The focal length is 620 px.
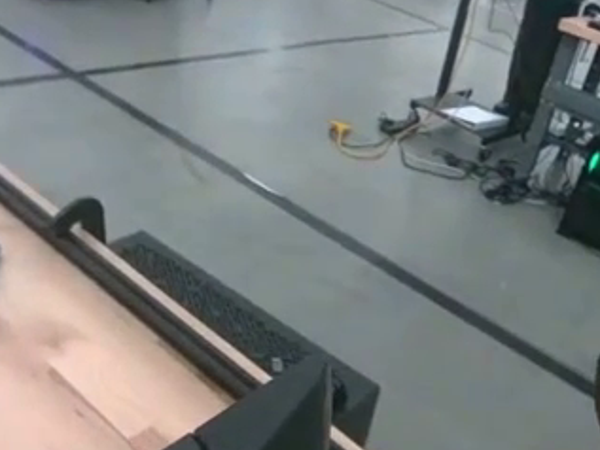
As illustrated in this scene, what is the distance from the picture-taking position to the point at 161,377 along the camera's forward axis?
0.597 meters

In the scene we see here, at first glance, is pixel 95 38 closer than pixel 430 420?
No

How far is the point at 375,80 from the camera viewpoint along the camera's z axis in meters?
3.938

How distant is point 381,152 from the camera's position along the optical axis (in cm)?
308.1

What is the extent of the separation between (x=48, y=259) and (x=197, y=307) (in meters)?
0.369

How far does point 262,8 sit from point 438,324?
3555 mm

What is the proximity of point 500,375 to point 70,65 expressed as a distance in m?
2.721

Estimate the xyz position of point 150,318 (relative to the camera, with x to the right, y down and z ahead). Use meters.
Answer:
(-0.148, 0.096, 0.651)

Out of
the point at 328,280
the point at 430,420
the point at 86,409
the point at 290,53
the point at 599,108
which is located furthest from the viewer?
the point at 290,53

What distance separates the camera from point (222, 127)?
3084 mm

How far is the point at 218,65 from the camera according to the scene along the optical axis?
3779 mm

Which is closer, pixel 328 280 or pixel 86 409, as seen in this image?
pixel 86 409

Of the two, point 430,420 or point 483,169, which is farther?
point 483,169

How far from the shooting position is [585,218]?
2.532m

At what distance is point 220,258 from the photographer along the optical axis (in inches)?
86.51

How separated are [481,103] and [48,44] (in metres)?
2.430

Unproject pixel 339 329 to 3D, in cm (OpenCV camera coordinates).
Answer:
(13.1, 33.4, 193.8)

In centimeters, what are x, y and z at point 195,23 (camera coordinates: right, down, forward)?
(-65.9, -132.6, 433.5)

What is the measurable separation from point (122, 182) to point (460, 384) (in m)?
1.530

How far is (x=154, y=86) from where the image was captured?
3376mm

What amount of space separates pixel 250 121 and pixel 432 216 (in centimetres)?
108.2

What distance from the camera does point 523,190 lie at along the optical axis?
285.6 cm

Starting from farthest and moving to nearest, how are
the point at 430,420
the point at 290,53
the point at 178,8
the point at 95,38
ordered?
1. the point at 178,8
2. the point at 290,53
3. the point at 95,38
4. the point at 430,420
